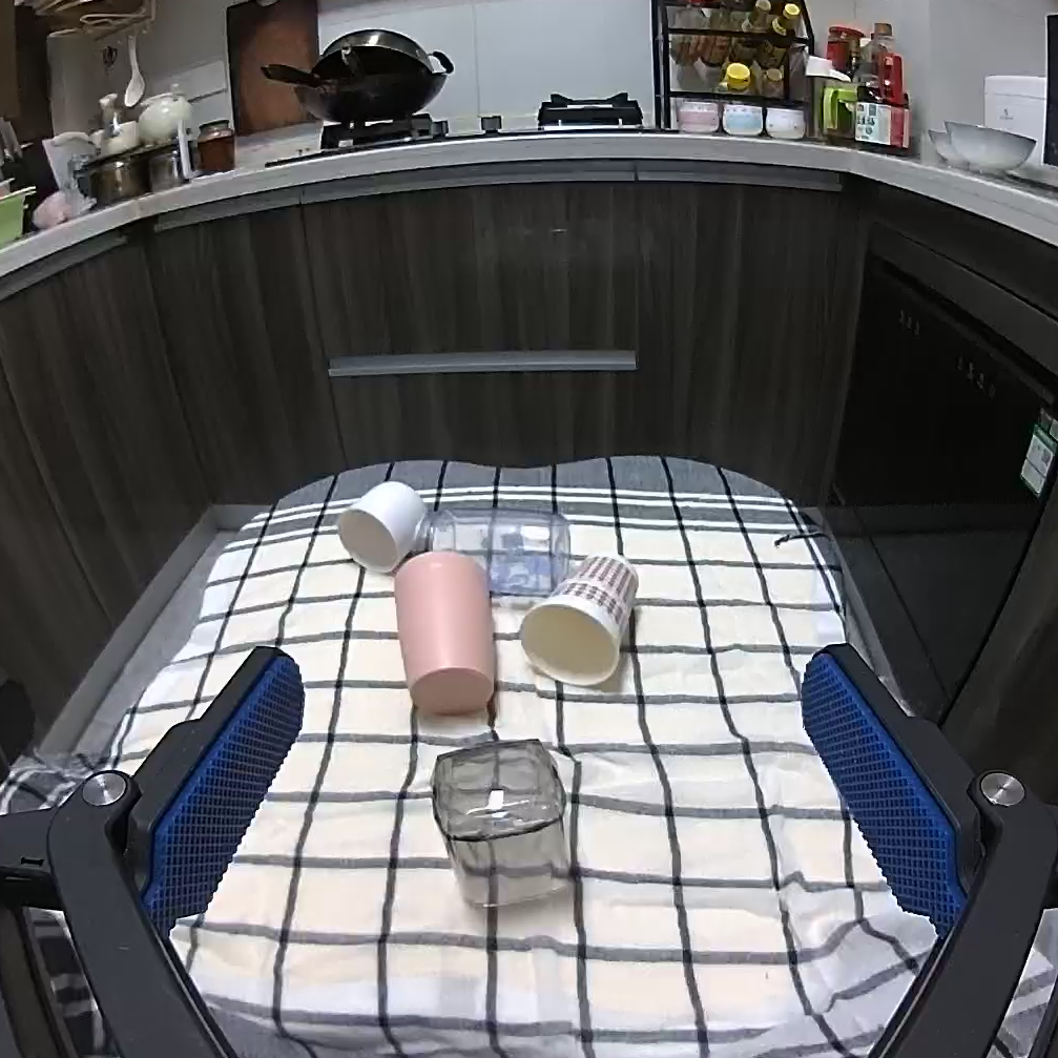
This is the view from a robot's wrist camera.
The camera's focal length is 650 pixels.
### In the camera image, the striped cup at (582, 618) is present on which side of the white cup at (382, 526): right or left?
Right

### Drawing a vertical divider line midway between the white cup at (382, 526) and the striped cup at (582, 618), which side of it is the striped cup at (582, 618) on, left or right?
Right

